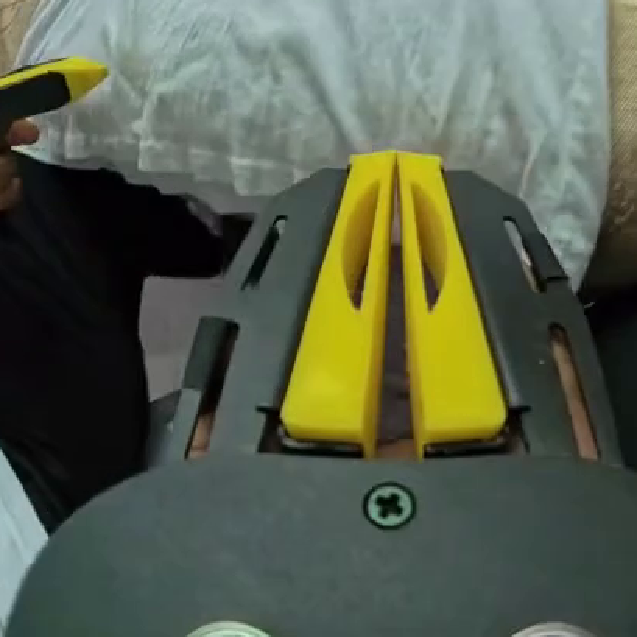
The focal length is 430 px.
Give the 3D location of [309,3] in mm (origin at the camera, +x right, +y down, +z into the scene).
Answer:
(-12, -180, 209)

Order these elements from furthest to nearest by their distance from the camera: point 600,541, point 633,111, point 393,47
point 393,47, point 633,111, point 600,541

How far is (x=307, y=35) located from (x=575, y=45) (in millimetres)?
150

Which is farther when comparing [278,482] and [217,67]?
[217,67]

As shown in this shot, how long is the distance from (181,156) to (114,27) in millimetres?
155

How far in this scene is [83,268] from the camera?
0.471 metres

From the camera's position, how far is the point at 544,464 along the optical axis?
5.3 cm

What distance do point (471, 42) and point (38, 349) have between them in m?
0.455

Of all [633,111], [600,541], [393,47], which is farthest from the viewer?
[393,47]

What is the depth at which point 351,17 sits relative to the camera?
19.7 cm

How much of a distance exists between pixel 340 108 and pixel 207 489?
203 mm

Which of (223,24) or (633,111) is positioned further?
(223,24)

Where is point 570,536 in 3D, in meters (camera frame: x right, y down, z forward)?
(0.029, 0.030, 0.048)

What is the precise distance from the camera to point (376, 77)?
196mm

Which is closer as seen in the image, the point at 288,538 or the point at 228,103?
the point at 288,538

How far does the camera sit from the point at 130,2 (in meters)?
0.294

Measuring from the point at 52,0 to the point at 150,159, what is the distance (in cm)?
32.0

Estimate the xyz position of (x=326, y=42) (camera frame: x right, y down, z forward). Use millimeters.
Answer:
(0, -149, 207)

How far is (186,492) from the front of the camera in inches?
2.34

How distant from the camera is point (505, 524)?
0.166ft

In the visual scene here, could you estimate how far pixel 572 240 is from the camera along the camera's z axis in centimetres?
16.9

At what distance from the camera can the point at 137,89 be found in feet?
0.968

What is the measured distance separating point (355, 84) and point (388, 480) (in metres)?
0.203
